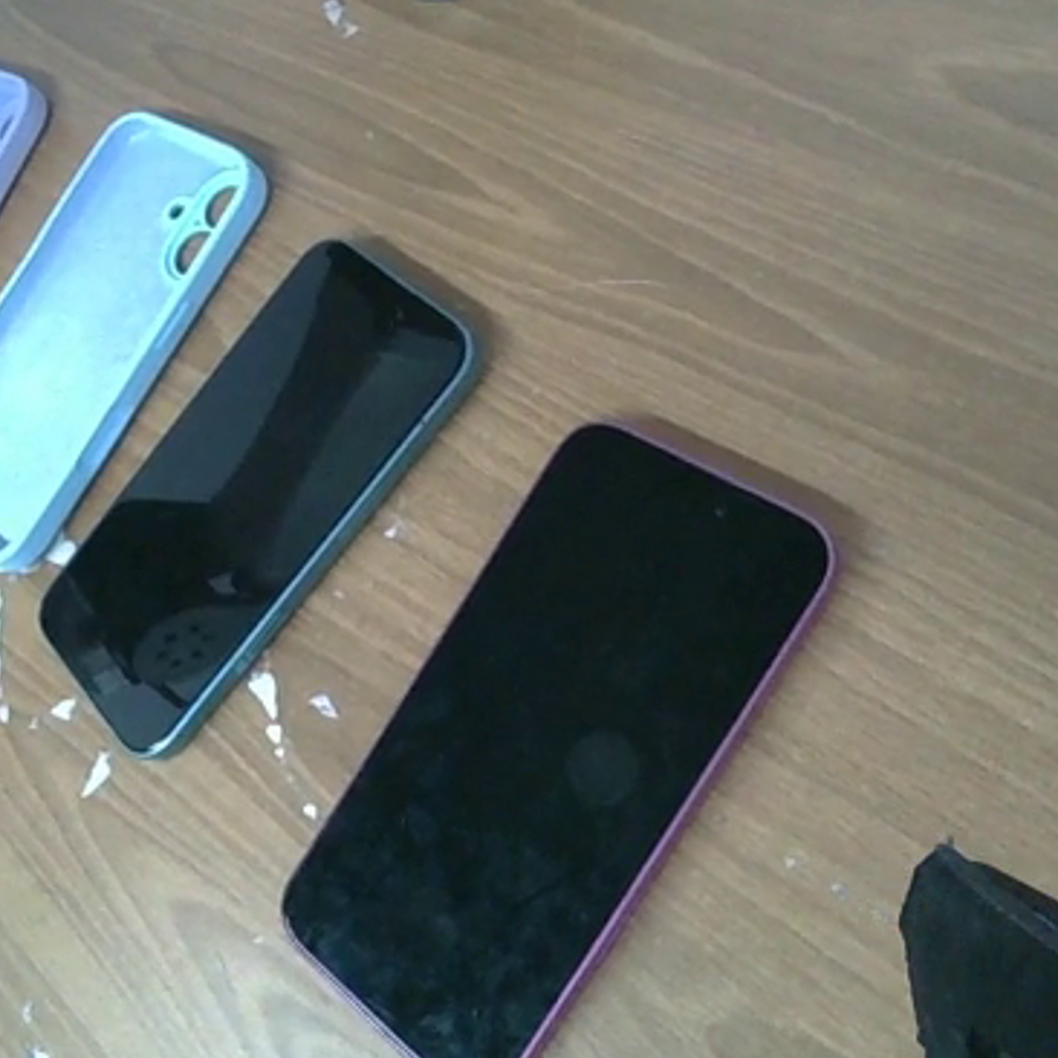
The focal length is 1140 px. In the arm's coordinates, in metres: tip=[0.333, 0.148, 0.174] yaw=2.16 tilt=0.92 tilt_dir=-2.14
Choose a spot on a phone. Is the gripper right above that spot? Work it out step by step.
Phone: at (345, 374)
Where the gripper would land: (739, 947)
Gap right in the image ~ -0.085 m
Gap up in the image ~ 0.148 m
Image right, in the arm's axes = (cos(yaw), sin(yaw)) = (cos(2.16), sin(2.16)) = (-0.556, 0.831)
Image up, in the arm's axes = (-sin(yaw), cos(yaw)) = (-0.831, -0.556)
Move = gap right * image right + gap up * image up = -0.085 * (-0.556, 0.831) + 0.148 * (-0.831, -0.556) = (-0.076, -0.153) m
Goal = tip + move = (0.333, 0.148) + (-0.076, -0.153) = (0.257, -0.005) m
Length of the move = sqrt((-0.076)**2 + (-0.153)**2) = 0.171 m
Lined up (within 0.02 m)? 0.171 >= 0.02, so no
